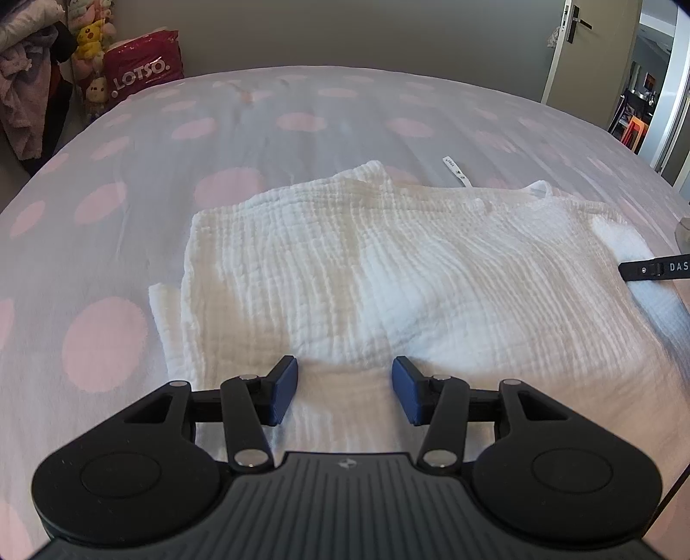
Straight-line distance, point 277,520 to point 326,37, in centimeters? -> about 174.6 centimeters
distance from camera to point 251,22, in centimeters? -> about 111.4 centimeters
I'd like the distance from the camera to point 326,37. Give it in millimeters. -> about 1231 millimeters
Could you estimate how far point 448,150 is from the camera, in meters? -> about 0.389 meters
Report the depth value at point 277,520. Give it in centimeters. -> about 4.3 centimeters
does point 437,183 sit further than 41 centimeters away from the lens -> no
